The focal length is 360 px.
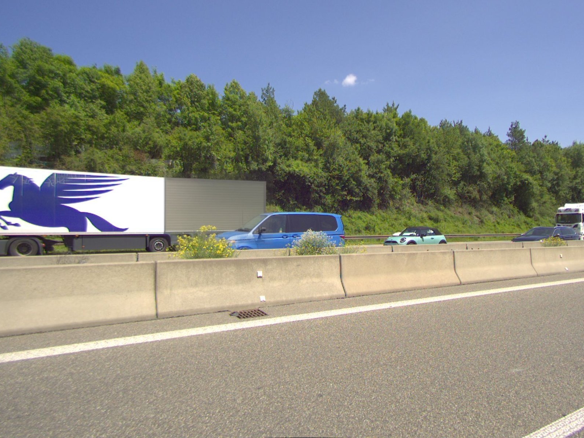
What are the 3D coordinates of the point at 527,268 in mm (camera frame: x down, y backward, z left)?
(1394, -10312, -6979)

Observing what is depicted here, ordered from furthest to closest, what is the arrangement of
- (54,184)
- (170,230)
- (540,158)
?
(540,158) > (170,230) > (54,184)

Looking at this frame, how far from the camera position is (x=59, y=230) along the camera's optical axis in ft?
57.3

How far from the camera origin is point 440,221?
150 feet

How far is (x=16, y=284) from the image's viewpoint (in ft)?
16.0

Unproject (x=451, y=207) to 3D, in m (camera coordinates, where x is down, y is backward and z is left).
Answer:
(-1.71, -52.36, -23.65)

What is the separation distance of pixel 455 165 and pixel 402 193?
10521 millimetres

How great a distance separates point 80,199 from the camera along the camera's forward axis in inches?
704

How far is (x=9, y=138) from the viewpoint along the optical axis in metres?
29.6

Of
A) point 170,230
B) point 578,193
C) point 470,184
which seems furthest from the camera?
point 578,193

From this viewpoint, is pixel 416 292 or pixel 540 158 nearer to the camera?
pixel 416 292

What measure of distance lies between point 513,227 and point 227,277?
53925 mm

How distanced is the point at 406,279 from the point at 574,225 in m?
38.2

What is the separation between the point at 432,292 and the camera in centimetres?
747

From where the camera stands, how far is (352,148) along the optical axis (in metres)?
41.3

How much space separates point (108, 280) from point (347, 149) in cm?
3816

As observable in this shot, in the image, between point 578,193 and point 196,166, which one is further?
point 578,193

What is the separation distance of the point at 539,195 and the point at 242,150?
54175 millimetres

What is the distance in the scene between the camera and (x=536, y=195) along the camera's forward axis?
2391 inches

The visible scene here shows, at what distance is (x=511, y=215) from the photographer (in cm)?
5341

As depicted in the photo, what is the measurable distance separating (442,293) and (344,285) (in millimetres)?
2107

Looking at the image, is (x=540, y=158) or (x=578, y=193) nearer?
(x=540, y=158)

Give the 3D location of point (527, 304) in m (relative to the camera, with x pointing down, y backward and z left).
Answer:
(1.52, -6.47, -4.37)
